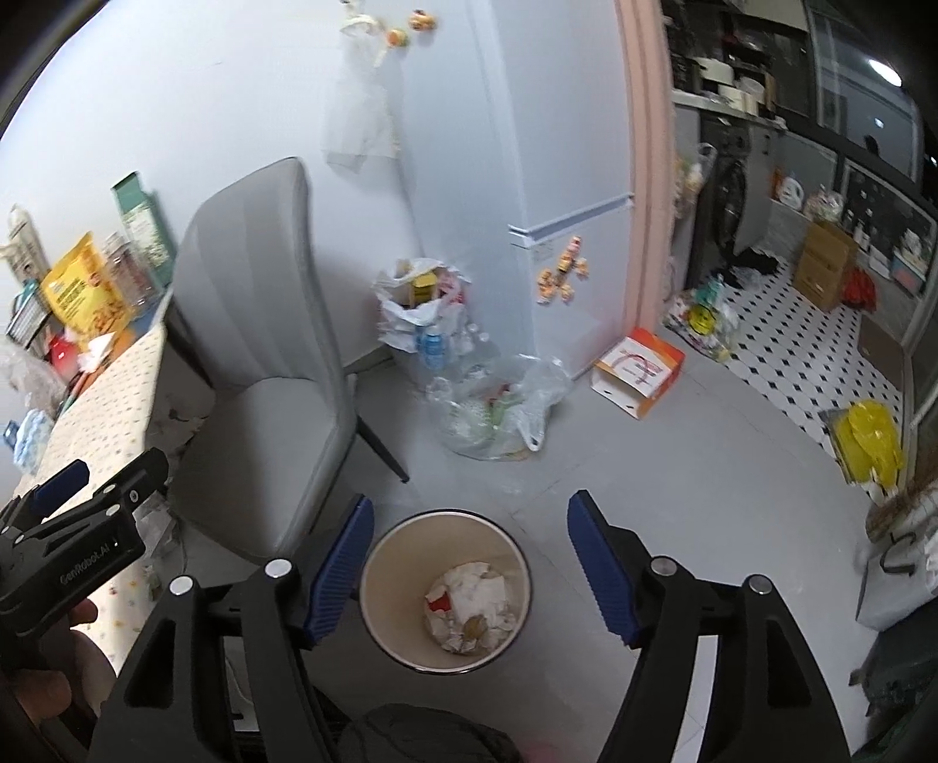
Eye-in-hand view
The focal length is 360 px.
> Relative to the plastic bag at pixel (x=493, y=417), is the box at pixel (x=636, y=372) on the left or the right in the image?
Right
> Assess: is the plastic bag at pixel (x=493, y=417) too wide for a finger spread of 0.5 m?
No
